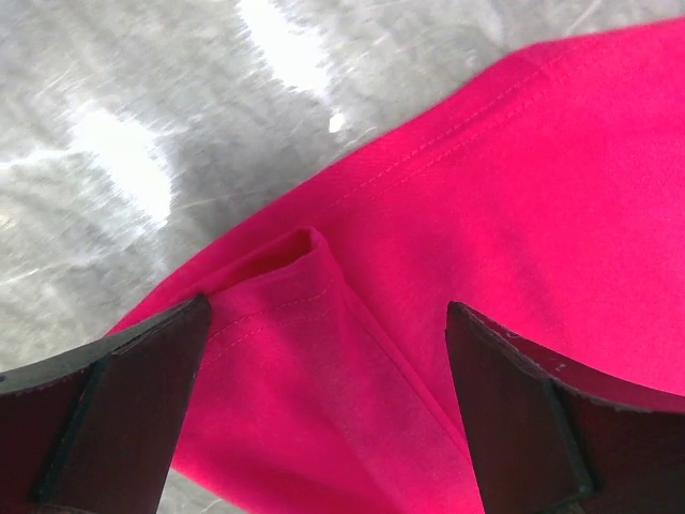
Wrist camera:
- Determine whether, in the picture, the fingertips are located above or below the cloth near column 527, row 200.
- Below
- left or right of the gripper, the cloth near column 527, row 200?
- Right
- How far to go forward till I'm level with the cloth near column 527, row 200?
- 1.4 in
